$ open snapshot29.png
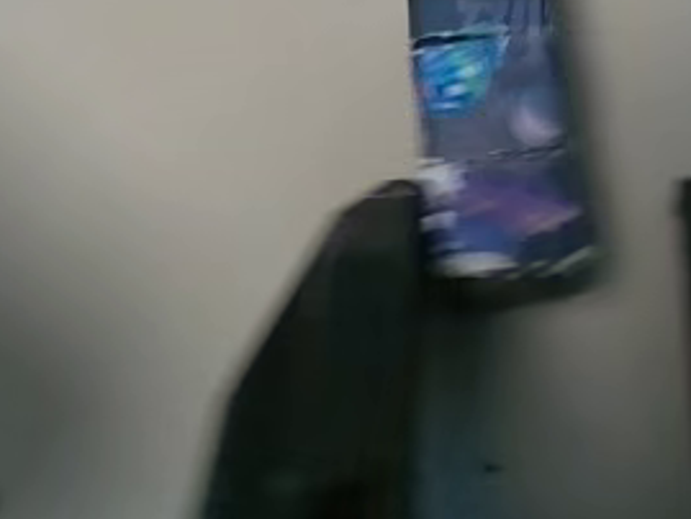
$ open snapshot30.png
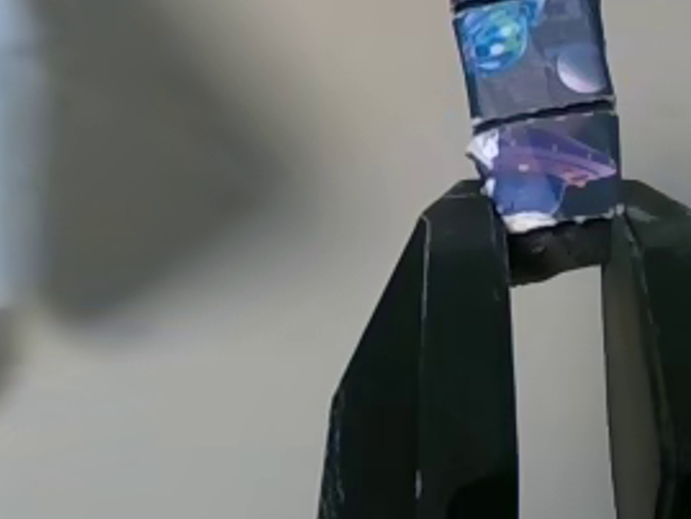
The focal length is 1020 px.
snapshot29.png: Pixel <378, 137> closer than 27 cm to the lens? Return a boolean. True
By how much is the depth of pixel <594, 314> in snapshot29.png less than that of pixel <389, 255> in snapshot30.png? 10.3 cm
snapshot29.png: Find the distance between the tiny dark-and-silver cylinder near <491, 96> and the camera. 10.0 cm
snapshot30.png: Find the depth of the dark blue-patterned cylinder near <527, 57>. 11.4 cm
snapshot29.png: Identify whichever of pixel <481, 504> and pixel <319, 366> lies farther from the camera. Pixel <481, 504>
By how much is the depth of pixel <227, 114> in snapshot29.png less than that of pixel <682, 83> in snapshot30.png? 9.6 cm
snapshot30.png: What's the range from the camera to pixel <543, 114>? 11.3 cm
